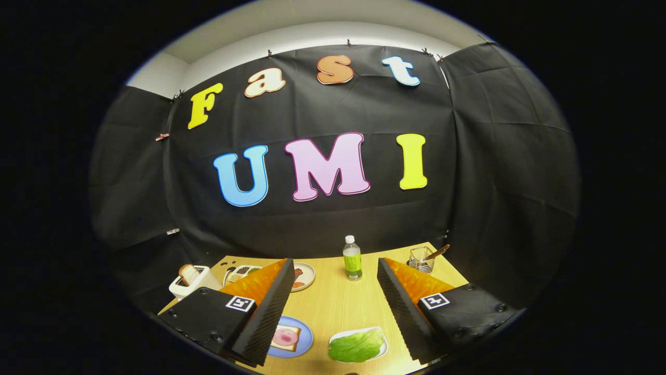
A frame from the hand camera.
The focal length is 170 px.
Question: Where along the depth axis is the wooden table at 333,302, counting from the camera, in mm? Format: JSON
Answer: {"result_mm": 458}

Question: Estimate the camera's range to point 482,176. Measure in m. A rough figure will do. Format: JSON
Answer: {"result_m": 0.68}

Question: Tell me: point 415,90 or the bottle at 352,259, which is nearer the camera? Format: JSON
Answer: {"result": "bottle at 352,259"}

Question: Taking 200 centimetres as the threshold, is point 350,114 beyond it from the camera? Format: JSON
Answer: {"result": false}

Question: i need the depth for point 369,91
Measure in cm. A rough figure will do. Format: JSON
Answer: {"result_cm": 72}

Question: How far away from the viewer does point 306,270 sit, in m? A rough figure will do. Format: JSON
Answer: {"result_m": 0.65}

